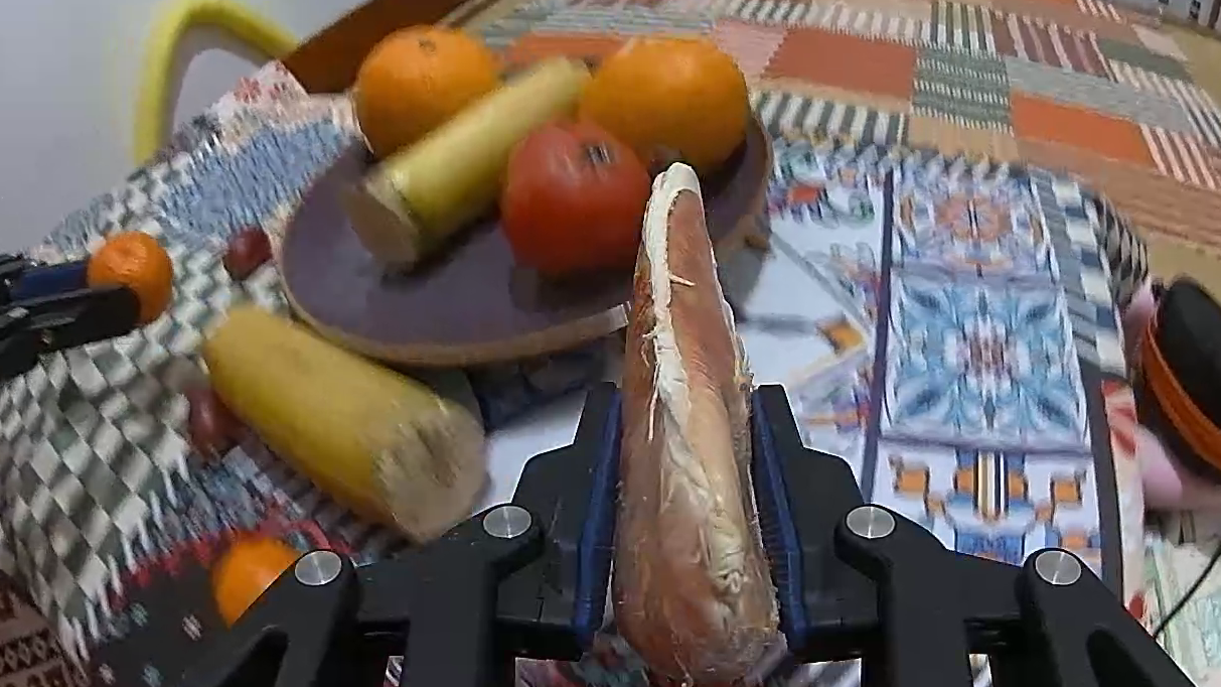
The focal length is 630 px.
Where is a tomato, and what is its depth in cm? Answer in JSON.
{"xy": [577, 188], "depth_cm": 17.4}
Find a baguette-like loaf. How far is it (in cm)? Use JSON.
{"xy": [695, 597], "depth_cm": 7.2}
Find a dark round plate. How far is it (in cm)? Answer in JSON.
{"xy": [471, 306], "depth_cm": 19.4}
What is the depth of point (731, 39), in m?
0.813
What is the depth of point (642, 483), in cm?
8.5
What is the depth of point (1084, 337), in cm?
17.3
